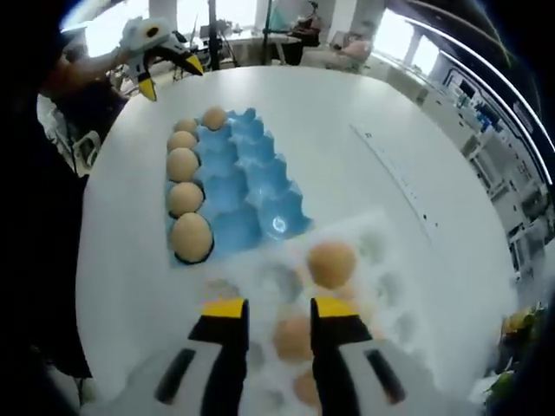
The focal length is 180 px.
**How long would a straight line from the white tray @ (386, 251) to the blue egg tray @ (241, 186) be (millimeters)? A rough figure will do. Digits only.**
172

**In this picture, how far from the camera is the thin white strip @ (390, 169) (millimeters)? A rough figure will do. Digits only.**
276

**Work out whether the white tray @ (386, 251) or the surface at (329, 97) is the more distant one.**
surface at (329, 97)

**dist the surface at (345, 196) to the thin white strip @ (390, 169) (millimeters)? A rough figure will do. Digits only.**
132

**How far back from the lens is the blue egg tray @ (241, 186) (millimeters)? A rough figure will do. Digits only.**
191

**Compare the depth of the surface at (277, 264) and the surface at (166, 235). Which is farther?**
surface at (166, 235)

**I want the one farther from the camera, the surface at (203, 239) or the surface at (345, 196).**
surface at (345, 196)

